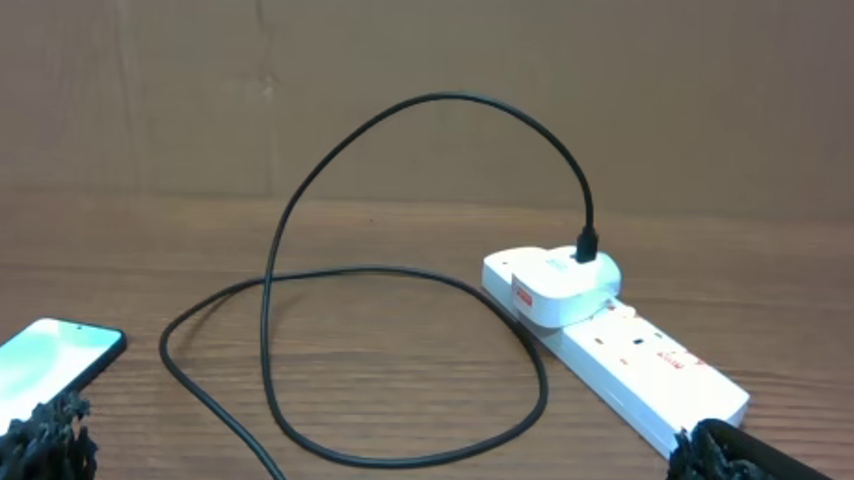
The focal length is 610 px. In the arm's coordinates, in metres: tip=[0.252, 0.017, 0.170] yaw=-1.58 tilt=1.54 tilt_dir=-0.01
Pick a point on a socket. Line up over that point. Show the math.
Socket: at (622, 350)
Going straight down, the gripper lands: below the picture
Offset right in the picture: about 0.141 m
Offset up in the picture: about 0.229 m
Picture right, in the arm's axes = (cos(yaw), sin(yaw)) = (cos(-1.58), sin(-1.58)) = (-0.009, -1.000)
Picture up, in the arm's axes = (-sin(yaw), cos(yaw)) = (1.000, -0.009)
Move = offset right * picture right + offset up * picture up = 0.141 * (-0.009, -1.000) + 0.229 * (1.000, -0.009) = (0.228, -0.143) m
Goal = tip + move = (0.252, 0.017) + (0.228, -0.143) = (0.480, -0.126) m
Length of the move = sqrt(0.228^2 + (-0.143)^2) = 0.269 m
Lined up already (within 0.02 m)? 0.269 >= 0.02, so no
